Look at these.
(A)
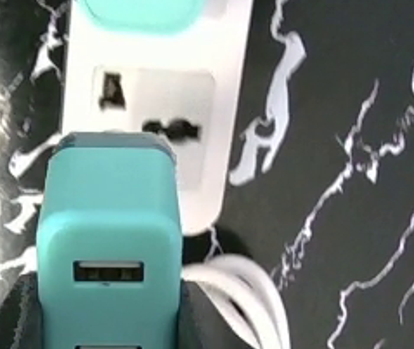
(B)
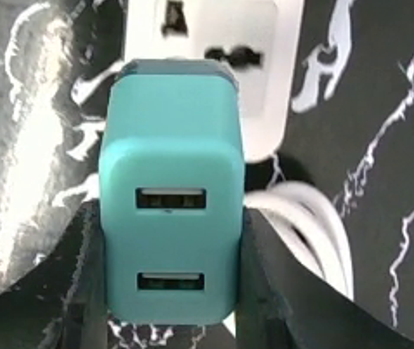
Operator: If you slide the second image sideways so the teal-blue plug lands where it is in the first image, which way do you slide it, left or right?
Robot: left
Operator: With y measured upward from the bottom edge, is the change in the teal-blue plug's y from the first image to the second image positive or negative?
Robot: positive
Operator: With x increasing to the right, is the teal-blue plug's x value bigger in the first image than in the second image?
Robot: no
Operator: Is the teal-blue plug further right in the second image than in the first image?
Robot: yes
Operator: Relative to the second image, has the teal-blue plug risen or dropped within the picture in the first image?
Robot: dropped
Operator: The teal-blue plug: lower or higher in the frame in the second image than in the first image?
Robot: higher
